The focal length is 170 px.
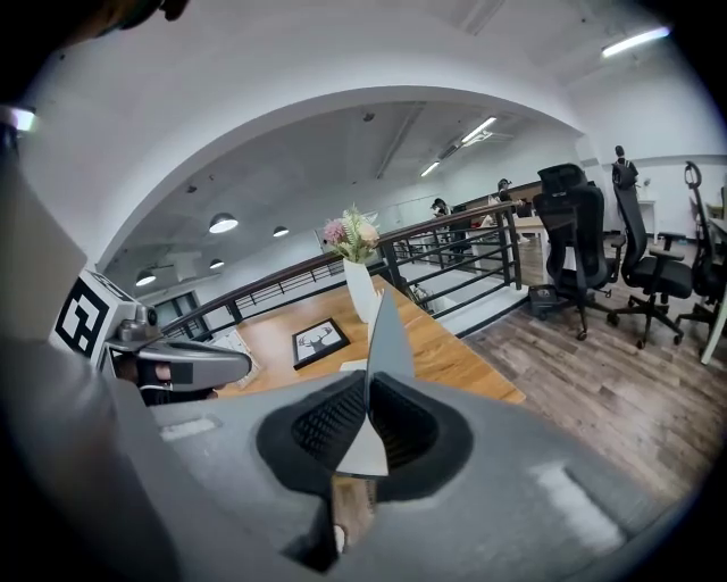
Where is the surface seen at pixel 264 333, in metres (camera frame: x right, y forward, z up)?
(-0.463, 0.692, -0.213)

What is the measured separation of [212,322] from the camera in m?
4.738

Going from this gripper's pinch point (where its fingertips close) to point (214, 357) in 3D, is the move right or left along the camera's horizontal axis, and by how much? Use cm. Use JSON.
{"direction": "left", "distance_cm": 13.1}

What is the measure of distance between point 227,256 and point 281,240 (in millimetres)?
2103

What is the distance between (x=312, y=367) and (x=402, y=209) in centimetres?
671.6

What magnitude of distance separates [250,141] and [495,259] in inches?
168.61

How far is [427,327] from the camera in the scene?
15.55 inches

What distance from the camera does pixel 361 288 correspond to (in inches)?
19.24

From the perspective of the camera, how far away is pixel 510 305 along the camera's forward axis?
1.351 metres

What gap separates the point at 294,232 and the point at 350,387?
6320mm

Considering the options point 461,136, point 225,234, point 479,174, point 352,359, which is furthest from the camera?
point 225,234

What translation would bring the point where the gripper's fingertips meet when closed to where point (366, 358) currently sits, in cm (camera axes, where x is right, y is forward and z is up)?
(0.5, 25.1, -10.5)

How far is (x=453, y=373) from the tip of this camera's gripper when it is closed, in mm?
221

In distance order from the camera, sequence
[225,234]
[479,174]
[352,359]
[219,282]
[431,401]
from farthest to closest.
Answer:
[219,282], [225,234], [479,174], [352,359], [431,401]

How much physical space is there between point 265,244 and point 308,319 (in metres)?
6.028

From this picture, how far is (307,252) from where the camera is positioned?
5932 mm

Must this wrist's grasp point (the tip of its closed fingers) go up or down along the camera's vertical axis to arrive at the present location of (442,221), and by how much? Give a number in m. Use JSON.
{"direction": "up", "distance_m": 0.554}

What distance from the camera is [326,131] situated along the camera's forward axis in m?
2.758

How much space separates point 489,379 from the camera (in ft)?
0.677

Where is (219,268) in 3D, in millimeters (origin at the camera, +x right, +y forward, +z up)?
(-5499, 5261, 652)

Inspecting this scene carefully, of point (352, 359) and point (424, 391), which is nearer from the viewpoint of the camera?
point (424, 391)

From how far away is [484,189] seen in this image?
429.4cm

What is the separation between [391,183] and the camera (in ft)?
18.927

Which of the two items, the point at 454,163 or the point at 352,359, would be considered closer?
the point at 352,359

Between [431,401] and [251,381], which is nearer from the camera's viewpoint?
[431,401]

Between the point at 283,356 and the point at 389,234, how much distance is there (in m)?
1.012

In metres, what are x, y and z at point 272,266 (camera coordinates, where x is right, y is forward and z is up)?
(-3.430, 5.728, 0.712)
